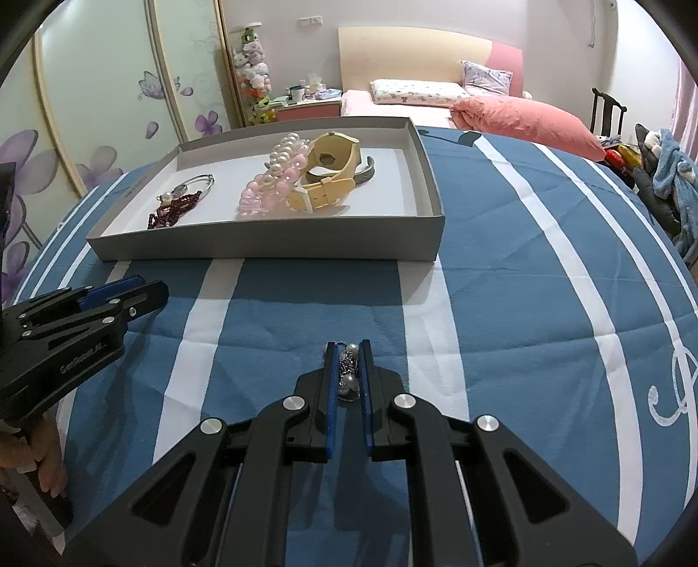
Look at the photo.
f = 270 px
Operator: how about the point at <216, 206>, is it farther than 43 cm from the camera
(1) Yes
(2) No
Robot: 2
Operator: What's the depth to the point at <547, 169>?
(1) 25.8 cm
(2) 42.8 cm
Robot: 1
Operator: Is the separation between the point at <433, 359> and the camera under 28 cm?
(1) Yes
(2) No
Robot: 1
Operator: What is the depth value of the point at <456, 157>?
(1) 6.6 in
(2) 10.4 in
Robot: 2
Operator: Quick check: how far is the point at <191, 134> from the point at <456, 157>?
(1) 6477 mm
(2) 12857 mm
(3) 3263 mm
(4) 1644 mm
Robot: 4
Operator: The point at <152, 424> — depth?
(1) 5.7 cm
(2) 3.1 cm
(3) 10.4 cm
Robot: 3
